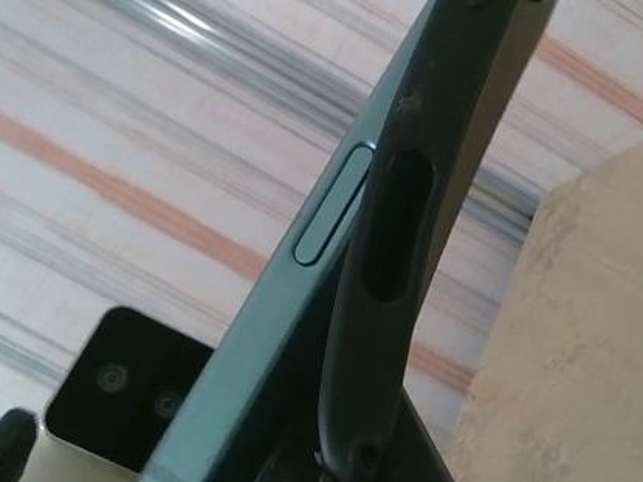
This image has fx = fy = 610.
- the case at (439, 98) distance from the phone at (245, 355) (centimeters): 4.3
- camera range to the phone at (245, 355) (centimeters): 8.4
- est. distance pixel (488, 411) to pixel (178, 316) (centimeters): 38.4
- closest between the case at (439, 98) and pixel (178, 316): case at (439, 98)
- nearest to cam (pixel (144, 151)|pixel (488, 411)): pixel (488, 411)
